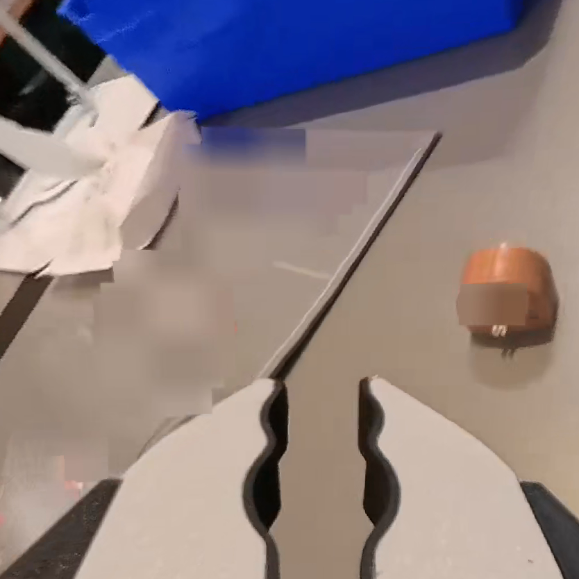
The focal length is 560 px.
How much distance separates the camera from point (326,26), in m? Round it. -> Roughly 0.37 meters from the viewpoint.
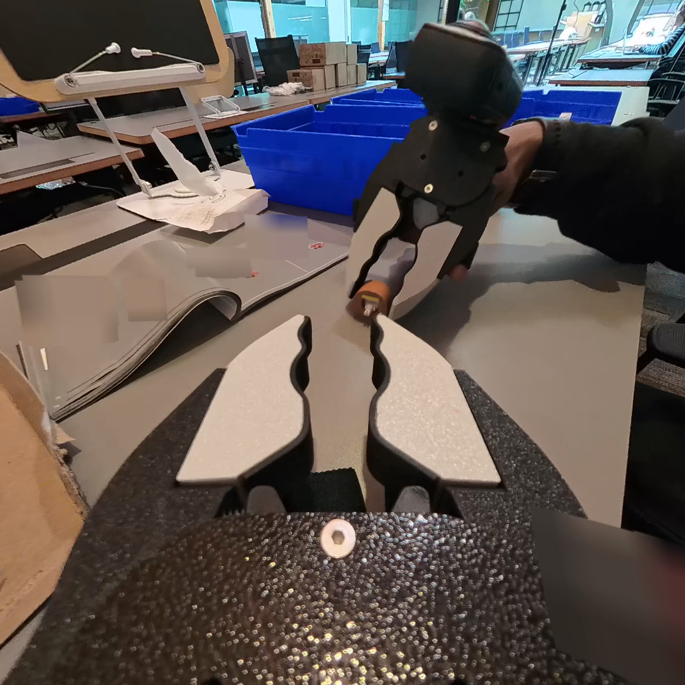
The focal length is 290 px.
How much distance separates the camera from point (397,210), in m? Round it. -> Roughly 0.23 meters from the viewpoint.
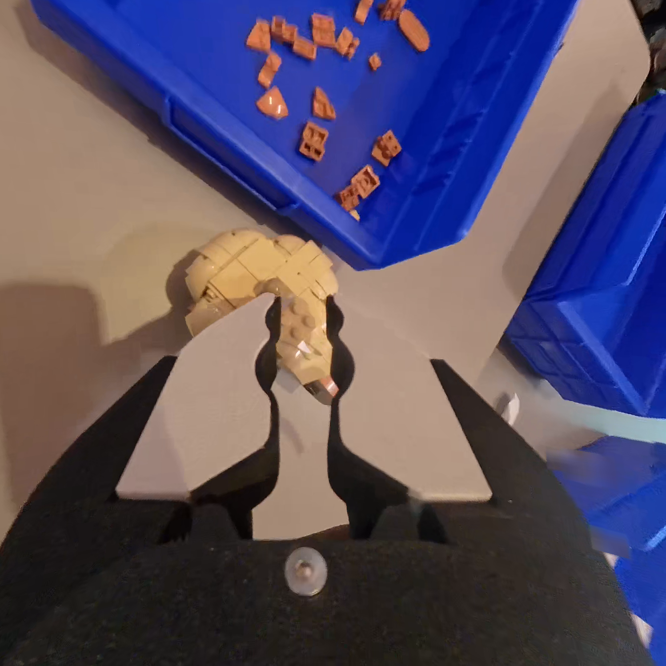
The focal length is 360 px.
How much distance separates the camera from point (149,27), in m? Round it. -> Roughly 0.19 meters from the viewpoint.
